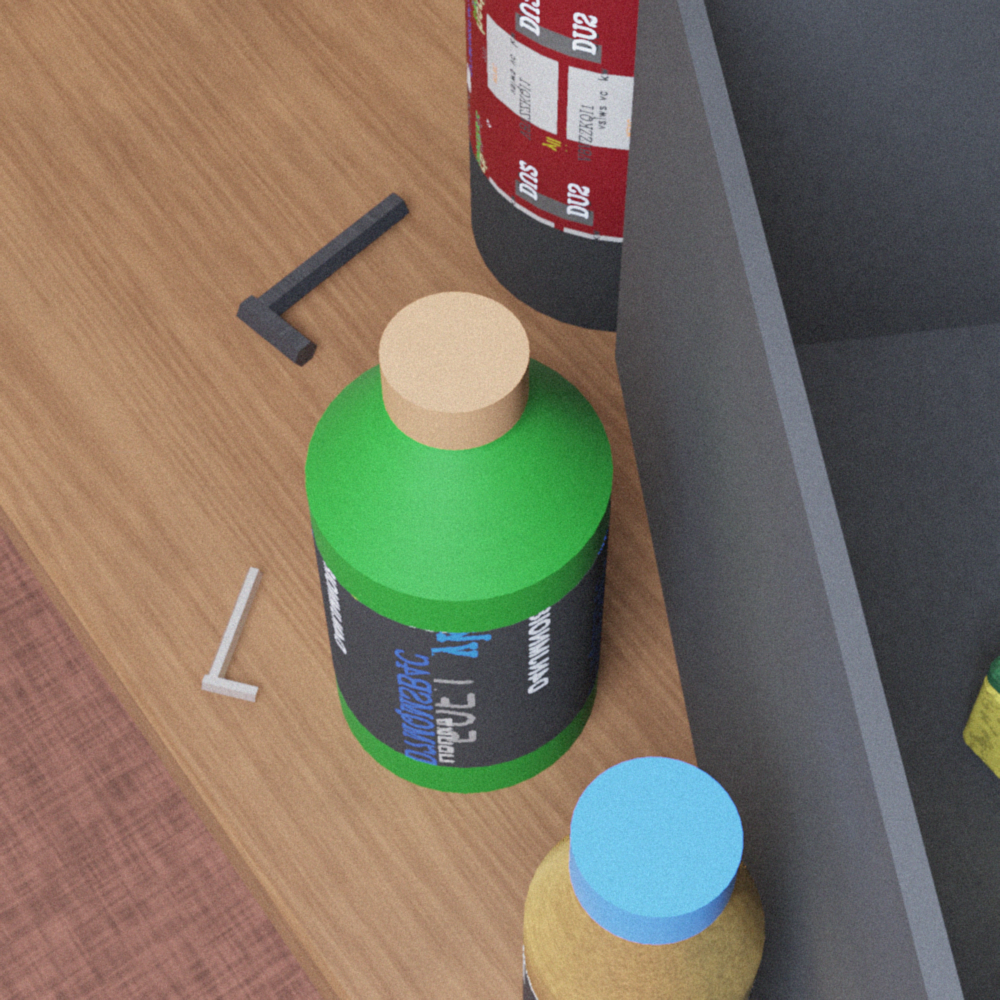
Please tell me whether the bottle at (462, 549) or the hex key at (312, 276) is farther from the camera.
the hex key
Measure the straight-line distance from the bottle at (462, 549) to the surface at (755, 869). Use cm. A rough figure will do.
10 centimetres
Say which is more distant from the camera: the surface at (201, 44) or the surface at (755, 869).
the surface at (201, 44)
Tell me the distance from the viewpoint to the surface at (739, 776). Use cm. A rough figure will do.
45 centimetres
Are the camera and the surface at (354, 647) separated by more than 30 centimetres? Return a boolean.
true
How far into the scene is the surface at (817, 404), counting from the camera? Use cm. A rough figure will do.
57 centimetres
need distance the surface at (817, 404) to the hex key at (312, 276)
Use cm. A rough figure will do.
15 centimetres
